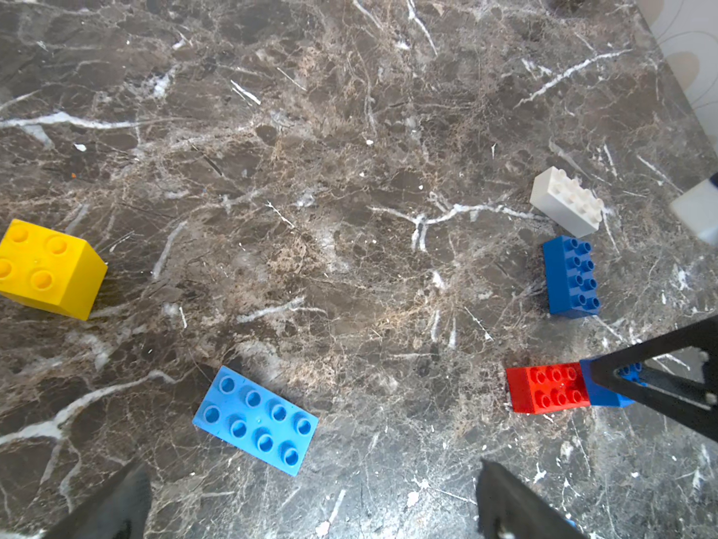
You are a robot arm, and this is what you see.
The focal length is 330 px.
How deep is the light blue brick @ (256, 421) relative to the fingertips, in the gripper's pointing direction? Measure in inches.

2.7 in

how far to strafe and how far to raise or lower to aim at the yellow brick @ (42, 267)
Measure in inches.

4.9 in left, then 1.2 in up

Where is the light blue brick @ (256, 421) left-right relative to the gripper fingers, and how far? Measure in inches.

1.2 in left

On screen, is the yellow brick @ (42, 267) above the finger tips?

yes

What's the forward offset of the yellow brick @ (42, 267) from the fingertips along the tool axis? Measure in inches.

3.0 in

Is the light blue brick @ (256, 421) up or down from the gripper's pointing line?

down

